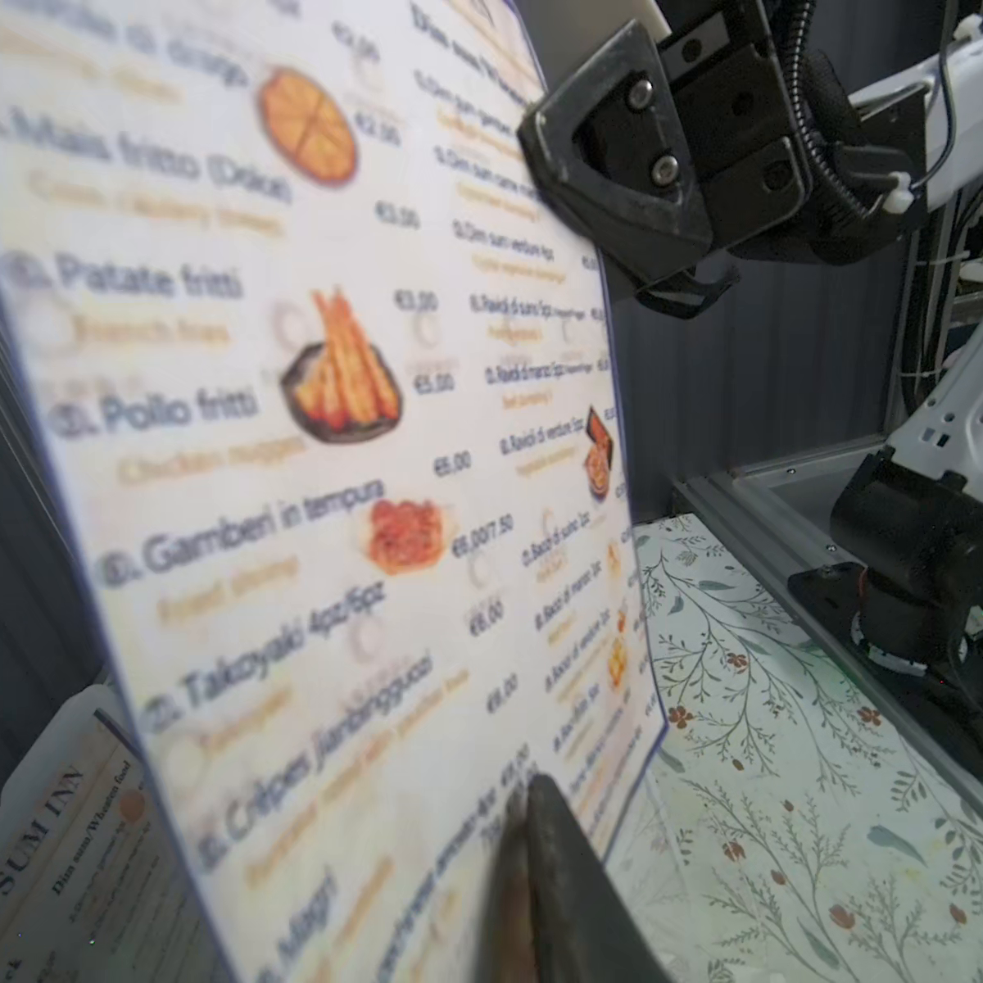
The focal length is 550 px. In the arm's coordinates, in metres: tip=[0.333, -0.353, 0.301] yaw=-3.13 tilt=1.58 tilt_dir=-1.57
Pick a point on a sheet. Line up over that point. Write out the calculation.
Sheet: pixel (304, 301)
Going straight down, the gripper lands at: (449, 801)
Offset right in the picture ≈ 0.001 m
Offset up in the picture ≈ 0.009 m
Picture right, in the arm's axes = (cos(yaw), sin(yaw)) = (cos(-3.13), sin(-3.13)) = (-1.000, -0.012)
Picture up, in the arm's axes = (-sin(yaw), cos(yaw)) = (0.012, -1.000)
Move = offset right × picture right + offset up × picture up = 0.001 × (-1.000, -0.012) + 0.009 × (0.012, -1.000) = (-0.001, -0.009) m
New position = tip + move = (0.333, -0.353) + (-0.001, -0.009) = (0.332, -0.362) m
Distance to move = √((-0.001)² + (-0.009)²) = 0.009 m
Lined up before the move (within 0.02 m)? 0.009 < 0.02, so yes
